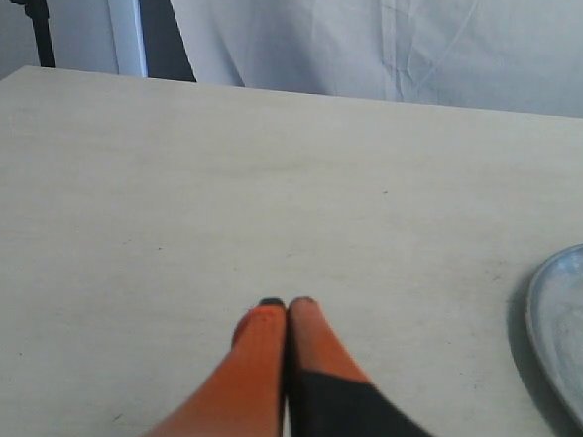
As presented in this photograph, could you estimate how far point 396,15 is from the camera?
70.2 centimetres

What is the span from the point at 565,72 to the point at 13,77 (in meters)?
0.77

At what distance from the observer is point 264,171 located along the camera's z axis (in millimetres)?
479

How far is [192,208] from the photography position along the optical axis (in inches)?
16.64

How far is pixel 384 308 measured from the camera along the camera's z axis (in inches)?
13.59

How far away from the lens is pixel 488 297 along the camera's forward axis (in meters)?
0.36

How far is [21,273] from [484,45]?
26.18 inches

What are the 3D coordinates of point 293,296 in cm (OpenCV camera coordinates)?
(0.2, 5.6, 34.9)

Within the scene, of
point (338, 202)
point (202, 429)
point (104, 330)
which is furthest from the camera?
point (338, 202)

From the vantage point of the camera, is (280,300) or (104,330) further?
(280,300)

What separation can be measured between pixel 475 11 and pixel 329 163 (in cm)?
37.4

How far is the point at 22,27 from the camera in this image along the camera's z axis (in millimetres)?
811

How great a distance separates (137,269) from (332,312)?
146mm

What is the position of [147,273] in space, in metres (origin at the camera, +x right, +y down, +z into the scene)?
(-0.105, 0.040, 0.356)

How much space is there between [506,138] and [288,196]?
11.48 inches

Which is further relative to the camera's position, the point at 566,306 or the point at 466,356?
the point at 566,306

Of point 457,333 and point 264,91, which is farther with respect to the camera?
point 264,91

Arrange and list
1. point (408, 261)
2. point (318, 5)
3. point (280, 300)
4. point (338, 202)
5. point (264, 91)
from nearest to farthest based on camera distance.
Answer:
point (280, 300) → point (408, 261) → point (338, 202) → point (264, 91) → point (318, 5)

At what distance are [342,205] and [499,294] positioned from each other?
0.15 metres

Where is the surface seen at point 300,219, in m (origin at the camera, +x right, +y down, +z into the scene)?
(0.008, 0.001, 0.421)

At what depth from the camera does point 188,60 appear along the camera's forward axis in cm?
75.3

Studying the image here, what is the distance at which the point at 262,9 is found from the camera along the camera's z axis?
0.72 metres

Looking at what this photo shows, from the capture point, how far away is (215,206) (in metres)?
0.43
